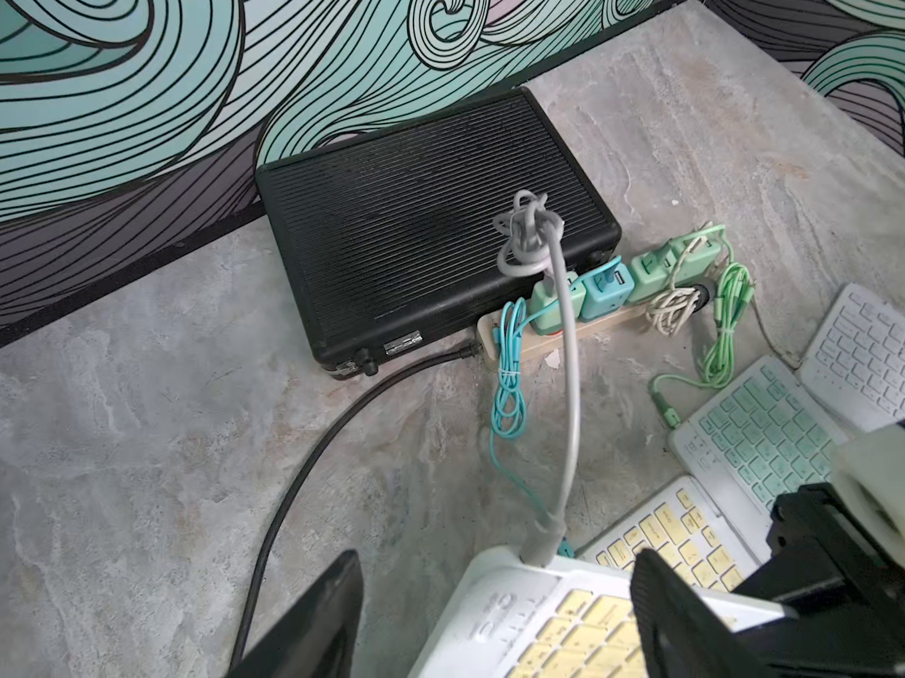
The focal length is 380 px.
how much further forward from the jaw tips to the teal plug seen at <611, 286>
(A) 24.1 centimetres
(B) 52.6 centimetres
(A) 24.1 centimetres
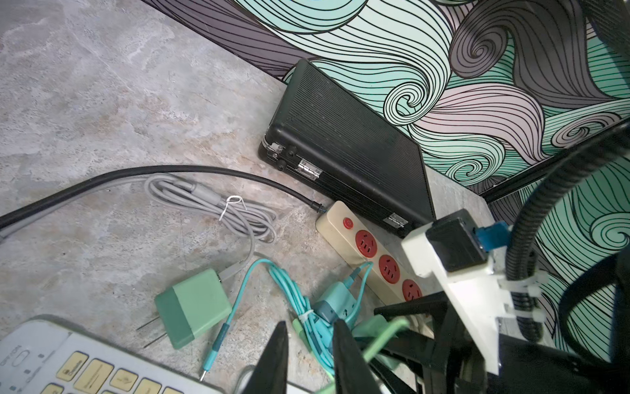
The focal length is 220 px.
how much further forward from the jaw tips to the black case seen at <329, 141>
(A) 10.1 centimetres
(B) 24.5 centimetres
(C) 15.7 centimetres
(B) 24.5 centimetres
